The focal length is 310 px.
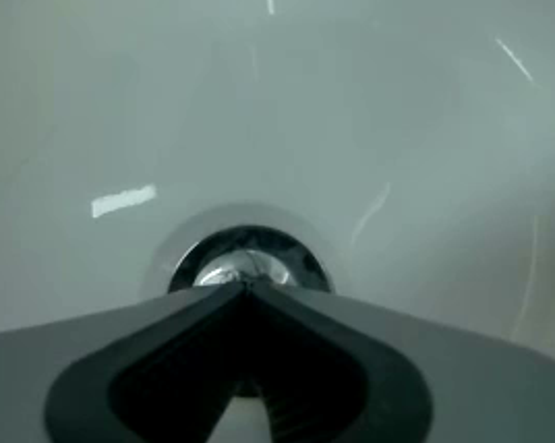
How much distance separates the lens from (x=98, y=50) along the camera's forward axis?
238 mm

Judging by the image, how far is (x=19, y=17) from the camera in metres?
0.224

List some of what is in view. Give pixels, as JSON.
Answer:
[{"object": "drain stopper", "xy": [245, 263]}]

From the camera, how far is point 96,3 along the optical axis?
0.233 metres

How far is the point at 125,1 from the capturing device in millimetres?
234

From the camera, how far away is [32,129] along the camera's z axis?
23.5 centimetres

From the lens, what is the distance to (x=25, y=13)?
0.739 feet

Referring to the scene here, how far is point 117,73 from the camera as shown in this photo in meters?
0.241

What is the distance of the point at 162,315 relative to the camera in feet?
0.311
